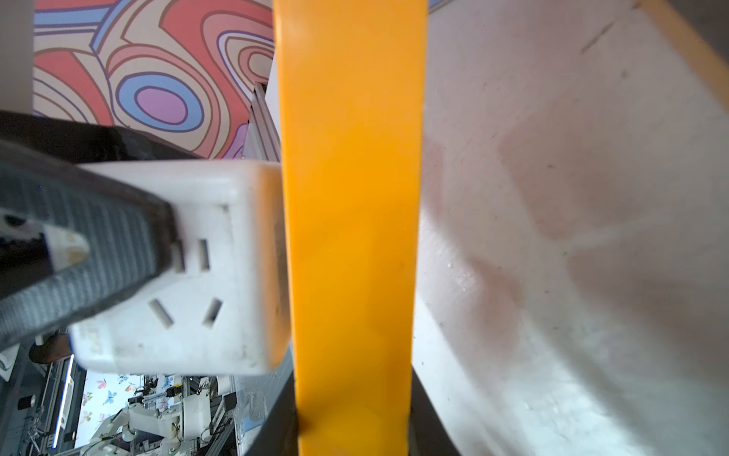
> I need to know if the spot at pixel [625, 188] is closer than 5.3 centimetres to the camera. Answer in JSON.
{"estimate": false}
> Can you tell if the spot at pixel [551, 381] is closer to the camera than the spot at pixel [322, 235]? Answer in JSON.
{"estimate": false}
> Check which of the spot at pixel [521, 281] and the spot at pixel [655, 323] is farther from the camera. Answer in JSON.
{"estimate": "spot at pixel [521, 281]"}
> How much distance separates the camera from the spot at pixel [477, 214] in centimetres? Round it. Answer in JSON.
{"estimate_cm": 13}
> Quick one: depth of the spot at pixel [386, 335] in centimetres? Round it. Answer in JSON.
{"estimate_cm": 7}
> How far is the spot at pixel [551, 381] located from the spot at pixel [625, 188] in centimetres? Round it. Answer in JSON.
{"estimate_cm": 7}
